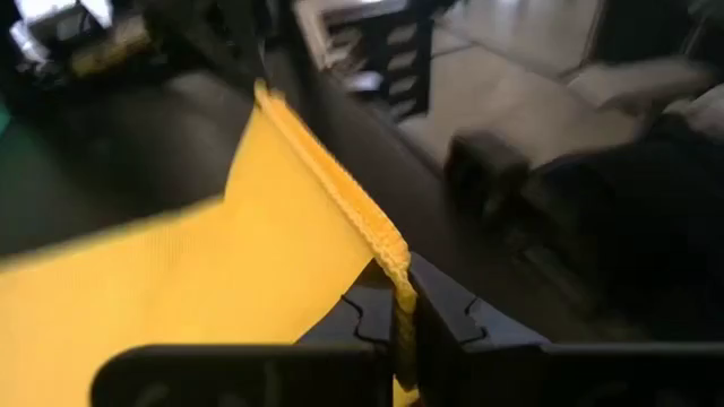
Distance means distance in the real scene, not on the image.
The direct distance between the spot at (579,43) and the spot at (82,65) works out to two hundred seventy-nine centimetres.
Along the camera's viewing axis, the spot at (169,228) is twenty-six centimetres out.
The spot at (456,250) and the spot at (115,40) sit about twenty-five centimetres from each other.
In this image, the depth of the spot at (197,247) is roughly twenty-four centimetres.
